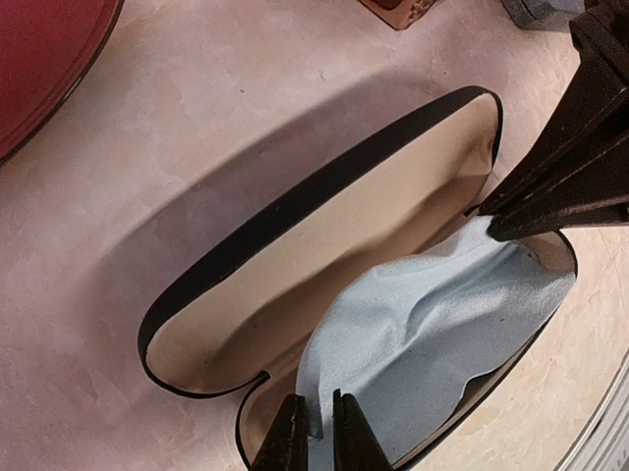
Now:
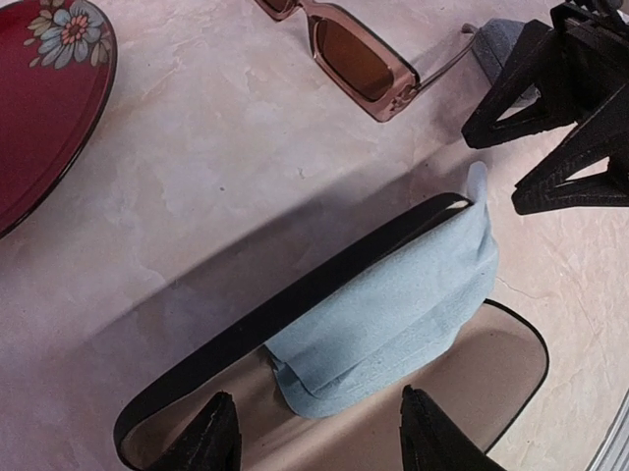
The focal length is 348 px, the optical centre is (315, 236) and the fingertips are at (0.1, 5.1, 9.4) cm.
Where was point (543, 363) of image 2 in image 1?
[572, 265]
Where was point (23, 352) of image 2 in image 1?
[34, 278]
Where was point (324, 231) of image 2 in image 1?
[348, 130]
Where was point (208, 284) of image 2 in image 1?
[231, 185]
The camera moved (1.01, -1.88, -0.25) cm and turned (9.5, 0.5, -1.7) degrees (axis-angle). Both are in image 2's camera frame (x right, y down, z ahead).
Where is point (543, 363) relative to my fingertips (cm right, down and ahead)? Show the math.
Same point in image 1: (572, 265)
Lens distortion: too large to triangulate
Depth by eye ≈ 11.7 cm
Right of the camera ≈ 9.6 cm
Down from the camera ≈ 5.3 cm
From the fingertips = (right, down, depth) − fingertips = (9.6, 5.3, 11.7) − (0.1, 5.1, 9.4) = (9.5, 0.2, 2.3) cm
If I closed now, would that point be between the fingertips? no
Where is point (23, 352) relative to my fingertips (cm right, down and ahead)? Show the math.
Same point in image 1: (34, 278)
Lens distortion: too large to triangulate
Depth by eye ≈ 10.8 cm
Right of the camera ≈ -12.8 cm
Down from the camera ≈ 5.1 cm
From the fingertips = (right, down, depth) − fingertips = (-12.8, 5.1, 10.8) − (0.1, 5.1, 9.4) = (-12.9, 0.0, 1.4) cm
If I closed now, would that point be between the fingertips? no
